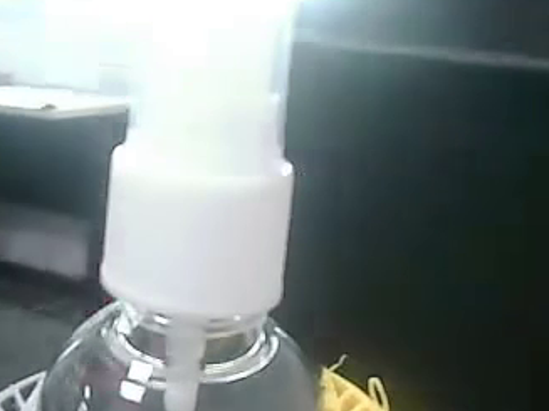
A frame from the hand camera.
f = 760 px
**Is the point at x=475, y=311 at less than 250 millimetres from the camera?
1: Yes 2: No**
2: No

**In this image, which is closer: the point at x=336, y=247 or the point at x=49, y=349?
1: the point at x=336, y=247 2: the point at x=49, y=349**
2: the point at x=49, y=349

**Distance from camera: which is greater, the point at x=368, y=361 or the point at x=42, y=212?
1: the point at x=42, y=212 2: the point at x=368, y=361**
1: the point at x=42, y=212

